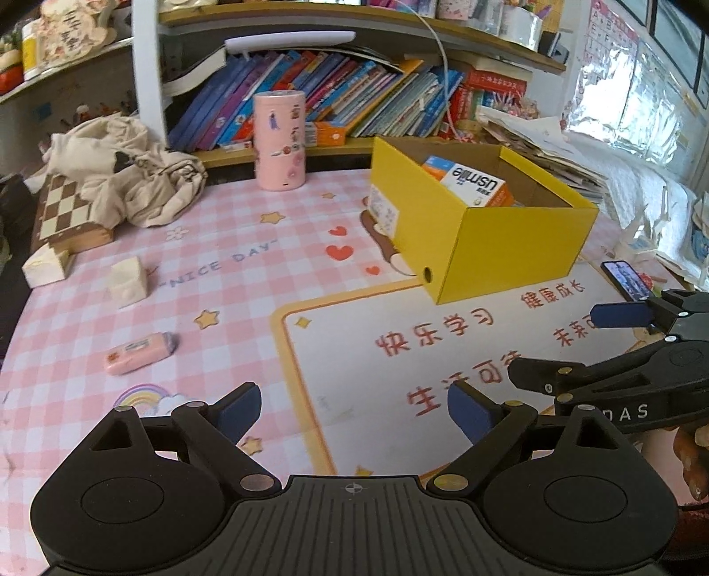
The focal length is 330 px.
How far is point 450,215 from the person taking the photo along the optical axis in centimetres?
29.1

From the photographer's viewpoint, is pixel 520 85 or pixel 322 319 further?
pixel 520 85

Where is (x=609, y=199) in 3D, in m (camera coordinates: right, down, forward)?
(1.000, -0.423, 0.976)

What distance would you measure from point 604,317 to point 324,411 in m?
0.234

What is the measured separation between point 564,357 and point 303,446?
283 millimetres

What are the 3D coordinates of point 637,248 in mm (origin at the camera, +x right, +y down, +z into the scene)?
(564, -116, 478)

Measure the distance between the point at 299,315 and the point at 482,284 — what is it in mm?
201

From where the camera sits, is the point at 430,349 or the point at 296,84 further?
the point at 296,84

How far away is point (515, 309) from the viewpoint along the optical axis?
35.6cm

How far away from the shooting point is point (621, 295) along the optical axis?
15.99 inches

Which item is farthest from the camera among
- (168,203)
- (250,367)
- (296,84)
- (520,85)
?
(520,85)

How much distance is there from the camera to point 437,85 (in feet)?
2.017

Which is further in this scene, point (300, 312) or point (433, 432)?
point (300, 312)

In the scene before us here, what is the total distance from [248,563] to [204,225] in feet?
1.536

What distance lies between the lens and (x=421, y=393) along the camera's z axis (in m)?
0.269

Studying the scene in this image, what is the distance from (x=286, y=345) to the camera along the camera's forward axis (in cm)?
29.5

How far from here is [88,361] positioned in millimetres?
251

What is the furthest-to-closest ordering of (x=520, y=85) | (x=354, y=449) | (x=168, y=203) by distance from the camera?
(x=520, y=85)
(x=168, y=203)
(x=354, y=449)

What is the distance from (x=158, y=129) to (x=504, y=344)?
0.591 m

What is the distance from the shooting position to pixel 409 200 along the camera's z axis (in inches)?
14.18

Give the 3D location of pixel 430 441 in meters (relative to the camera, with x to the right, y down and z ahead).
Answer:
(0.058, 0.105, 0.239)

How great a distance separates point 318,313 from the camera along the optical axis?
0.327m

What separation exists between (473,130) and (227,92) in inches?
23.52
